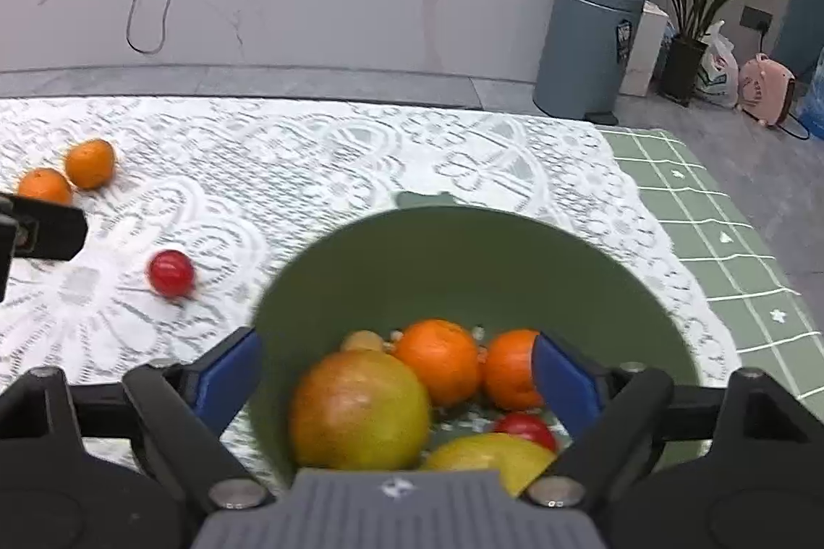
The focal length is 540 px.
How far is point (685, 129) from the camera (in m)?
1.572
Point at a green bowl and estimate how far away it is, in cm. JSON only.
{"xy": [478, 250], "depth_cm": 29.6}
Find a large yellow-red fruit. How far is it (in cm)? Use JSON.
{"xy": [359, 419], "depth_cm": 21.2}
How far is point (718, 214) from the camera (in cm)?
46.0
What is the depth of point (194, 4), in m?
1.436
